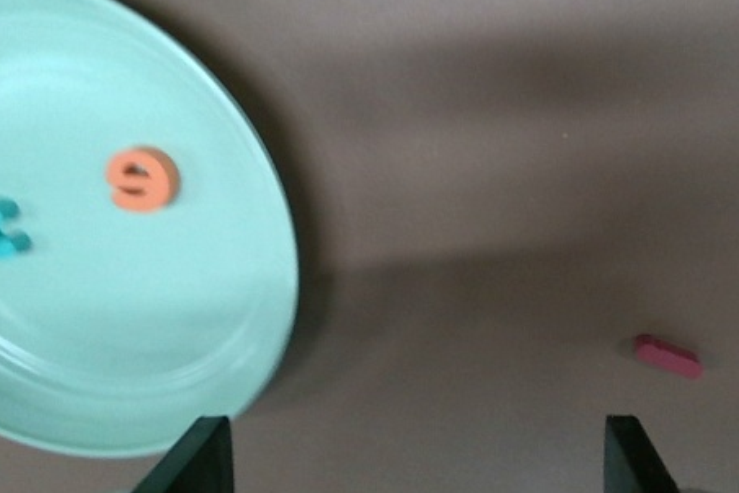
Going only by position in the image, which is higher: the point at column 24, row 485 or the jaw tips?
The jaw tips are higher in the image.
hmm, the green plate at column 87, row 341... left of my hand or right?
Left.
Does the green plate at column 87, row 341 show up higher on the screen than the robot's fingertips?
Yes.
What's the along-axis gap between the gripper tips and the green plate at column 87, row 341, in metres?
0.107 metres along the approach axis.
